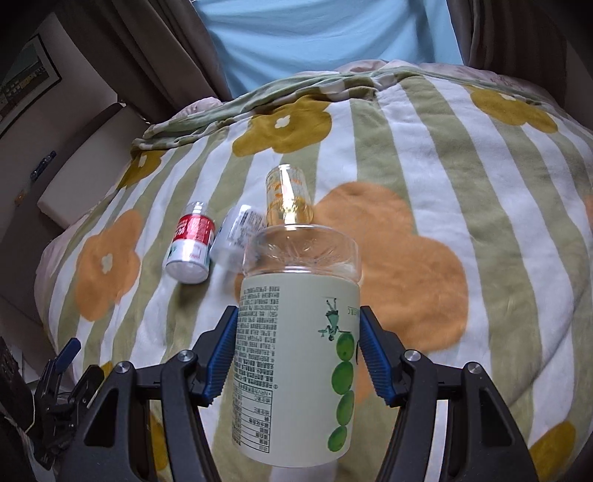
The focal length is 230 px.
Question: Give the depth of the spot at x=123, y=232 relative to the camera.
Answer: The spot at x=123, y=232 sits about 445 mm away.

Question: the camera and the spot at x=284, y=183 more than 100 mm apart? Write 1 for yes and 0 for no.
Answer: 1

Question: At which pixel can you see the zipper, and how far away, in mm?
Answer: The camera can't see the zipper from here.

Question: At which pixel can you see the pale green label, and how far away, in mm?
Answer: x=296, y=356, 82 mm

